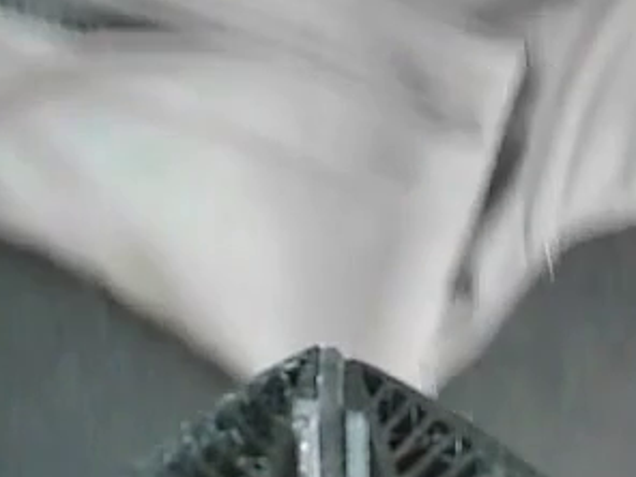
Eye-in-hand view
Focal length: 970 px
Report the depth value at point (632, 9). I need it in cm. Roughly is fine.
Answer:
~21 centimeters
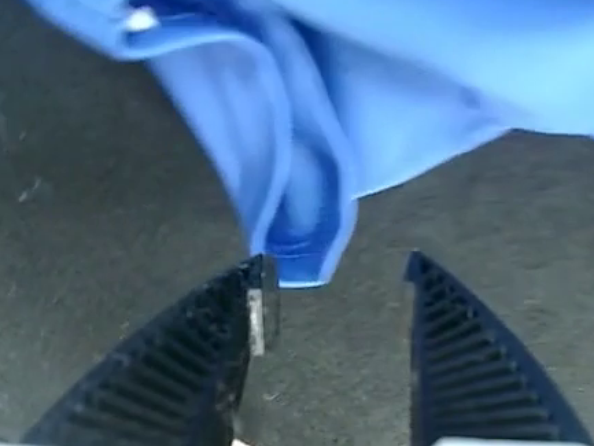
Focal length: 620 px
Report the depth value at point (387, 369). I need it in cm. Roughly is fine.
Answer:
~23 centimeters
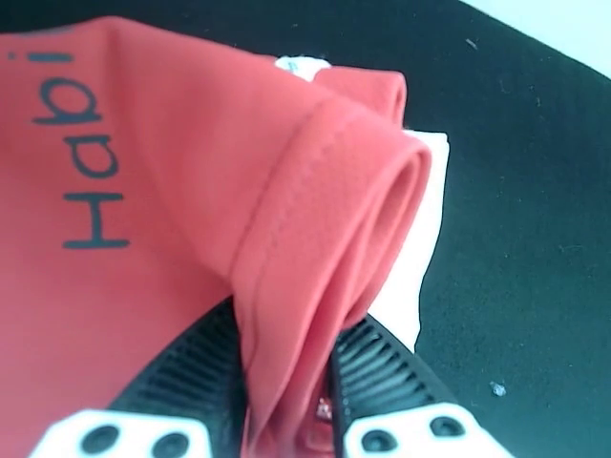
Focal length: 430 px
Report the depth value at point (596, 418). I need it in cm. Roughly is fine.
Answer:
~27 centimeters
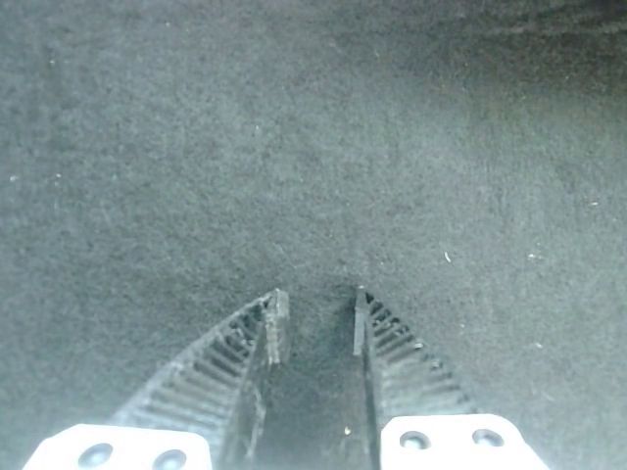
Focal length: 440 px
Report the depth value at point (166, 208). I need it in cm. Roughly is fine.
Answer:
~14 centimeters
